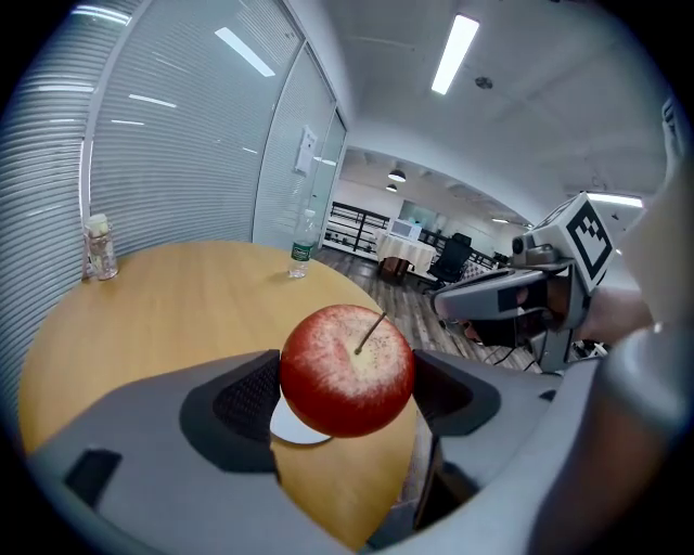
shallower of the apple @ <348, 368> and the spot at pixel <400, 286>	the apple @ <348, 368>
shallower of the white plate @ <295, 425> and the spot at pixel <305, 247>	the white plate @ <295, 425>
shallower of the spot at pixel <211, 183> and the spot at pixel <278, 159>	the spot at pixel <211, 183>
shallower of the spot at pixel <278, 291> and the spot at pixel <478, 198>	the spot at pixel <278, 291>
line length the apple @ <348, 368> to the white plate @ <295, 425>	21.2 cm
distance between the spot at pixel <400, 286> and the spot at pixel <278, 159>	239.8 cm
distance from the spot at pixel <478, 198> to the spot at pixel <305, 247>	533.4 cm
